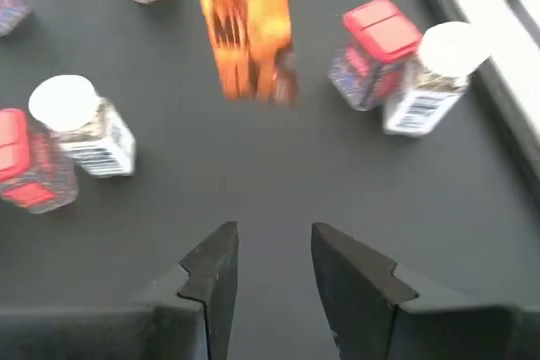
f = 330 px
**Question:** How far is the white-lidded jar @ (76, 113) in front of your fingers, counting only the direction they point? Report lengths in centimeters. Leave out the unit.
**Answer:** 14.8

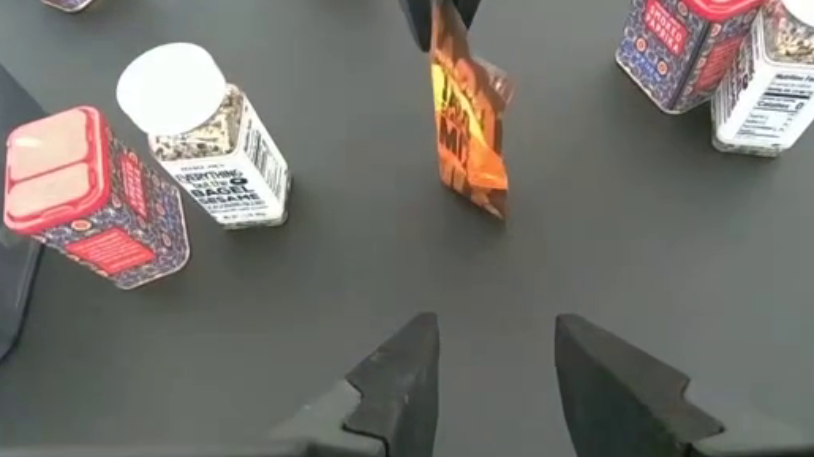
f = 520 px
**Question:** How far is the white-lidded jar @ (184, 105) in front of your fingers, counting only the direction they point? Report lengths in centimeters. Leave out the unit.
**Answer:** 13.5

